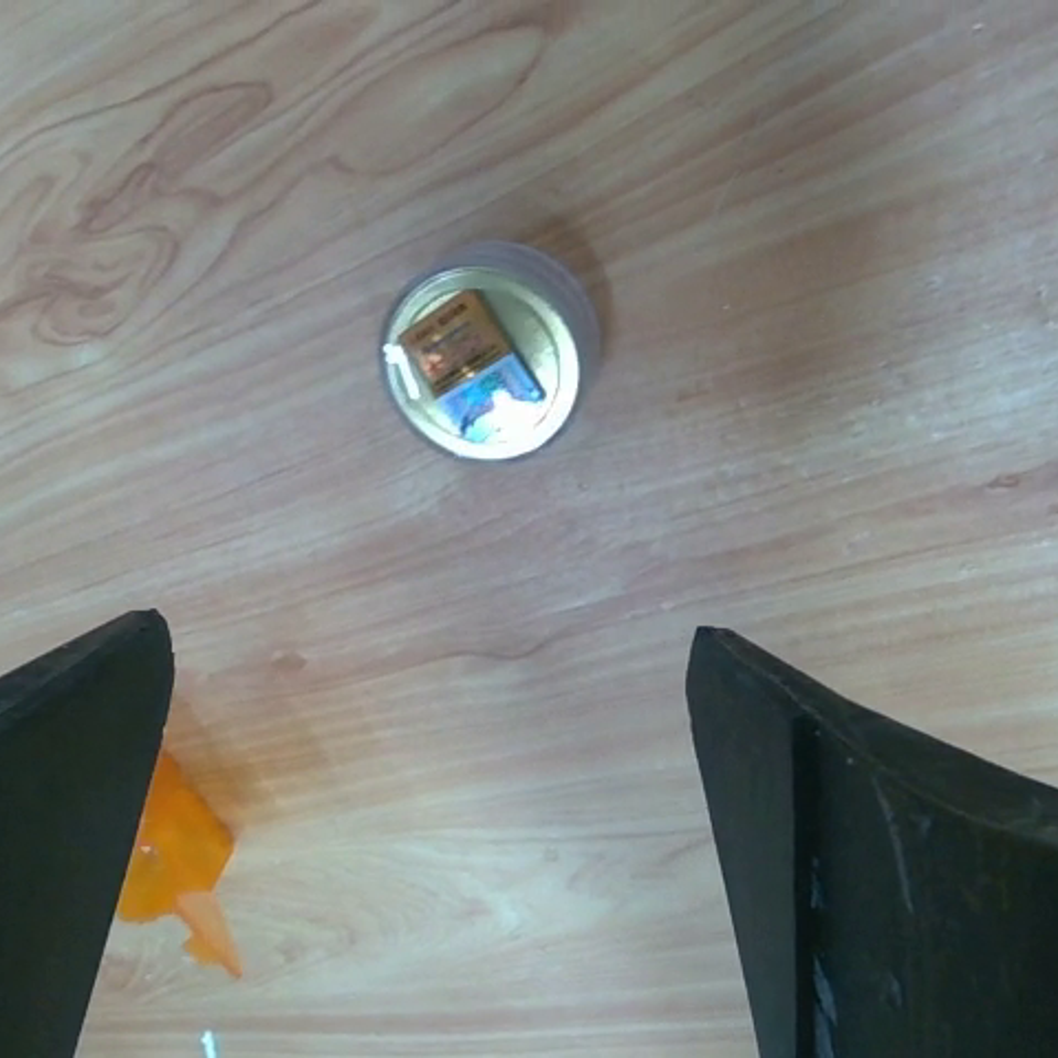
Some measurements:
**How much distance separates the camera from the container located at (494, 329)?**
Around 168 mm.

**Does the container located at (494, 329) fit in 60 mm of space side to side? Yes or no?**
Yes.

